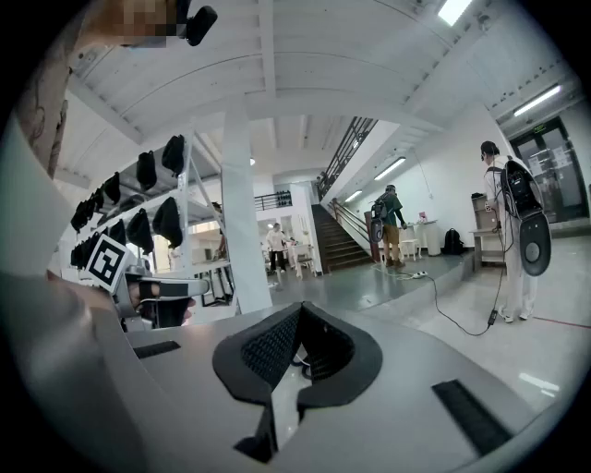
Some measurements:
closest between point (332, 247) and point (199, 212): point (199, 212)
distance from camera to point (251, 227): 1.04 m
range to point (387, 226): 2.47 m
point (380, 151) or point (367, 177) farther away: point (367, 177)
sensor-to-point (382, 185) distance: 4.01 m
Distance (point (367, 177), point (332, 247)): 2.55 m
